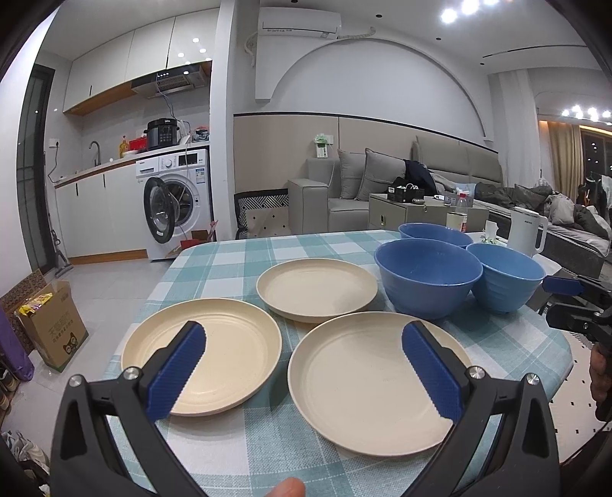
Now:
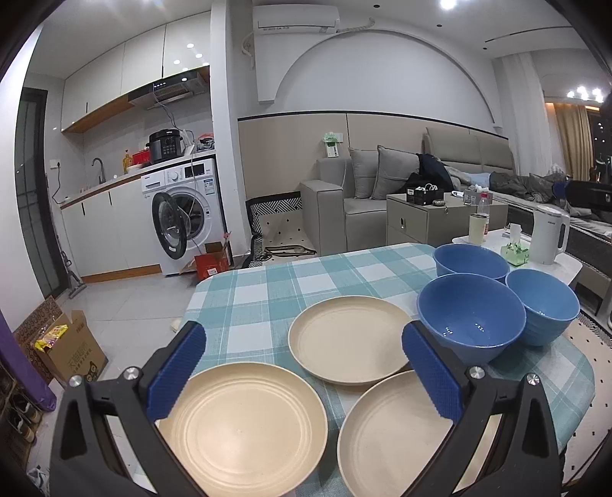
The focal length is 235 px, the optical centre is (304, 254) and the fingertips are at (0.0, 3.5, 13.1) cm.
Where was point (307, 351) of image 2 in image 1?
[273, 297]
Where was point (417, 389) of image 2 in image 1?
[377, 334]
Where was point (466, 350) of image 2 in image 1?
[416, 287]
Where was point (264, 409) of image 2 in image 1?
[227, 338]
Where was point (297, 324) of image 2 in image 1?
[266, 275]
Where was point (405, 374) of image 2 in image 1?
[364, 314]
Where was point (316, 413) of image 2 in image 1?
[273, 339]
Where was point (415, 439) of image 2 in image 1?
[371, 373]
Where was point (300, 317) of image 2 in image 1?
[270, 271]
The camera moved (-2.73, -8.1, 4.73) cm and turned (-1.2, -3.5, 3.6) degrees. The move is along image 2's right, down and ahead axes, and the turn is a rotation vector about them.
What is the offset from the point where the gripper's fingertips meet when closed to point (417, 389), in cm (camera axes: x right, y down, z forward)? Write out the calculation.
Match in image 1: (377, 334)
Lens distortion: too large to triangulate
Depth ≈ 22.8 cm
Right of the camera ≈ 13.9 cm
Down from the camera ≈ 16.6 cm
From the fingertips = (right, down, depth) − fingertips = (13.9, 16.6, 22.8) − (0.0, 3.5, 13.1) = (13.9, 13.1, 9.7) cm
Between the fingers? no
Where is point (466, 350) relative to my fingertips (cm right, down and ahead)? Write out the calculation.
Match in image 1: (416, 287)
Lens distortion: too large to triangulate
Depth ≈ 19.8 cm
Right of the camera ≈ 18.0 cm
Down from the camera ≈ 10.6 cm
From the fingertips = (right, down, depth) − fingertips = (18.0, 10.6, 19.8) − (0.0, 3.5, 13.1) = (18.0, 7.1, 6.7) cm
Between the fingers? no
